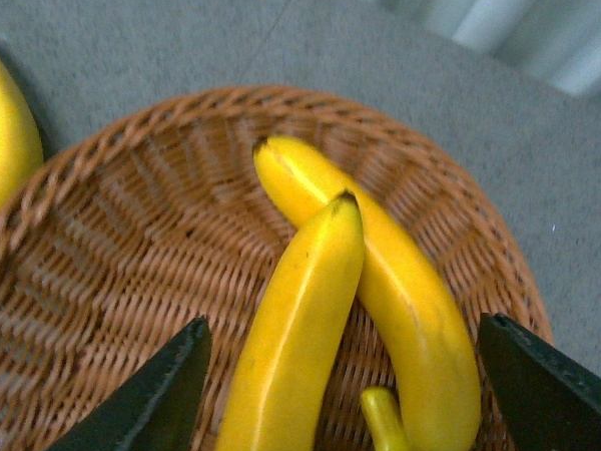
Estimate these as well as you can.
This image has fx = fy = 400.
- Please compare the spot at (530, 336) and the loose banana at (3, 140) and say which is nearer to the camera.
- the spot at (530, 336)
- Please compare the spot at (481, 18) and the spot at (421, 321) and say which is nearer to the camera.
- the spot at (421, 321)
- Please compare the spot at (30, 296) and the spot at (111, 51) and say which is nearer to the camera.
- the spot at (30, 296)
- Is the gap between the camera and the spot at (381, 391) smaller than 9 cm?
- no
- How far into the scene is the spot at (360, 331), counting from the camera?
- about 22.5 cm
